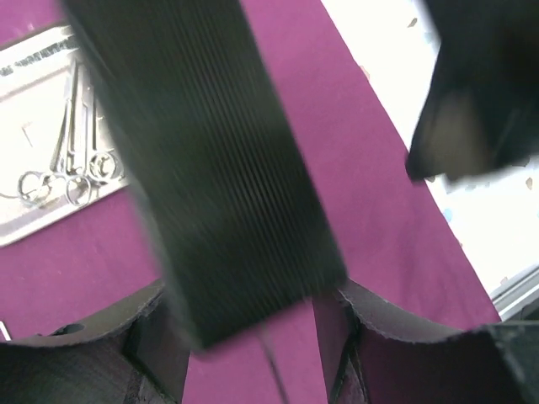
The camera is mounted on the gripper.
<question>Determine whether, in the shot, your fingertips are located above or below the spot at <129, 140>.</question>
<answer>Below</answer>
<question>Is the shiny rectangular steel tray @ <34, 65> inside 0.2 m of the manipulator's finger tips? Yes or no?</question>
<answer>No</answer>
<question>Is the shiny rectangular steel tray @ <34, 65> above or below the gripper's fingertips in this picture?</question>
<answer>Above</answer>
